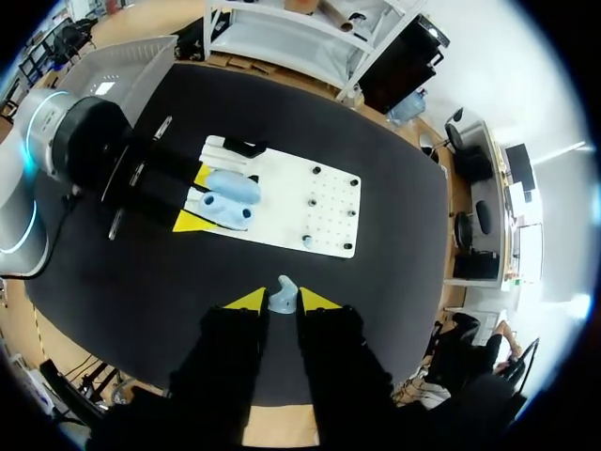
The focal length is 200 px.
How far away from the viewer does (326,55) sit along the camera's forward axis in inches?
48.46

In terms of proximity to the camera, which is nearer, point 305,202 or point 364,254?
point 305,202

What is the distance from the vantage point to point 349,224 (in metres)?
0.353

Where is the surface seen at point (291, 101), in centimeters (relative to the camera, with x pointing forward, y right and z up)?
(36.3, 0.5, 24.7)

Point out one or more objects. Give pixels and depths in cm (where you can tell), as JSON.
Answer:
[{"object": "board", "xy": [310, 211], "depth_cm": 33.3}, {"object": "small light-blue earbud", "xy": [283, 298]}, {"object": "case", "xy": [229, 199], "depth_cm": 16.0}]

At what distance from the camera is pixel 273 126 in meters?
0.341

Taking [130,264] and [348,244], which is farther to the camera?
[348,244]

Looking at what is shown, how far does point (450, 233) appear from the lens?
171.9 cm

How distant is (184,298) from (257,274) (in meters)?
0.125

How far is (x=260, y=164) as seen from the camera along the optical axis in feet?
1.045

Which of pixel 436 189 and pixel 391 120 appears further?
pixel 391 120

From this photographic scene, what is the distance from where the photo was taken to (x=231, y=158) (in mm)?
305

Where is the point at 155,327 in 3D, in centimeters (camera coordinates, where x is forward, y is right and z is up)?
(23.4, -21.8, -17.7)

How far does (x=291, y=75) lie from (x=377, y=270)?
5.053ft

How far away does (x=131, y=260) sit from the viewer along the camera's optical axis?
239mm

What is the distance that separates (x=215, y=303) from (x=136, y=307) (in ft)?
0.470

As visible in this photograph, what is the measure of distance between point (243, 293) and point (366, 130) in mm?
430

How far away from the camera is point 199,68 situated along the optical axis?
1.035 feet
